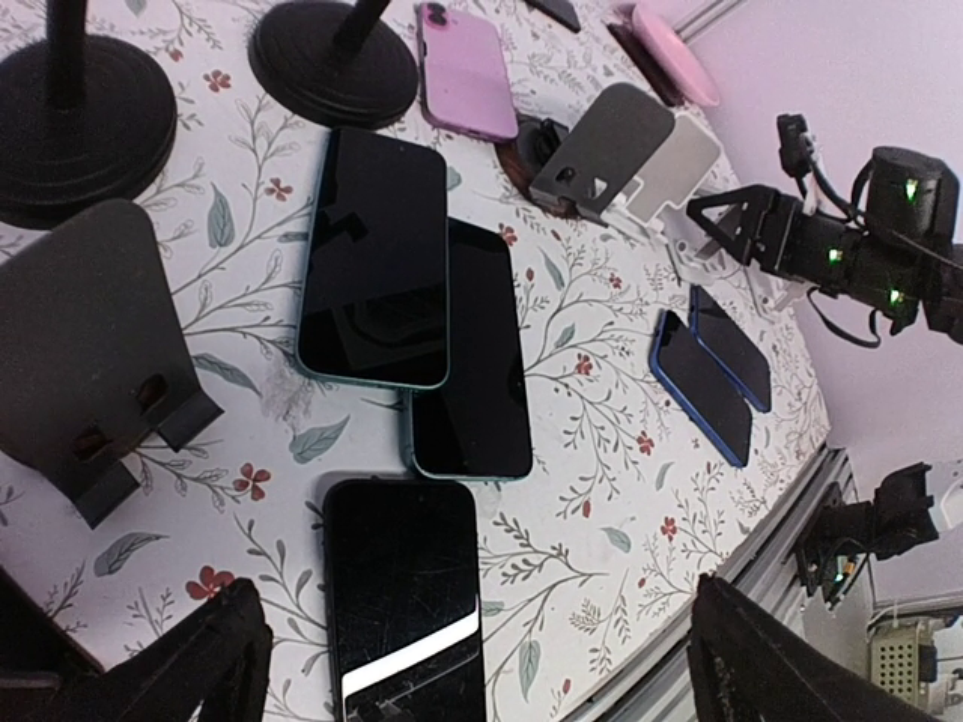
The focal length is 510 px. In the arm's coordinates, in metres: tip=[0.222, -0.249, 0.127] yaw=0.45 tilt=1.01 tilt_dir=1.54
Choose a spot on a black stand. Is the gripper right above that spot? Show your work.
Black stand: pixel (328, 60)
Spot straight below the gripper: (298, 579)
Offset right in the picture ≈ -0.033 m, after correcting for the viewing angle (in raw pixels, the point is right of the landing spot)
Offset up in the picture ≈ 0.267 m
Picture right, in the arm's axes = (cos(yaw), sin(yaw)) = (cos(0.45), sin(0.45)) = (0.900, 0.435)
Picture up, in the arm's axes = (-sin(yaw), cos(yaw)) = (-0.435, 0.900)
Move = offset right * picture right + offset up * picture up = -0.033 * (0.900, 0.435) + 0.267 * (-0.435, 0.900) = (-0.146, 0.226) m
Target = tip + move = (0.222, -0.249) + (-0.146, 0.226) = (0.076, -0.023) m
Length of the move = sqrt((-0.146)^2 + 0.226^2) = 0.269 m
Lined up (within 0.02 m)? 0.269 >= 0.02, so no
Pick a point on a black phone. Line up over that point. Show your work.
Black phone: pixel (402, 594)
Spot straight below the gripper: (298, 579)
Offset right in the picture ≈ 0.043 m
Offset up in the picture ≈ -0.005 m
Picture right, in the arm's axes = (cos(yaw), sin(yaw)) = (cos(0.45), sin(0.45)) = (0.900, 0.435)
Picture up, in the arm's axes = (-sin(yaw), cos(yaw)) = (-0.435, 0.900)
Move = offset right * picture right + offset up * picture up = 0.043 * (0.900, 0.435) + (-0.005) * (-0.435, 0.900) = (0.041, 0.014) m
Target = tip + move = (0.222, -0.249) + (0.041, 0.014) = (0.263, -0.235) m
Length of the move = sqrt(0.041^2 + 0.014^2) = 0.043 m
Lined up before moving (within 0.02 m)? 0.043 >= 0.02, so no
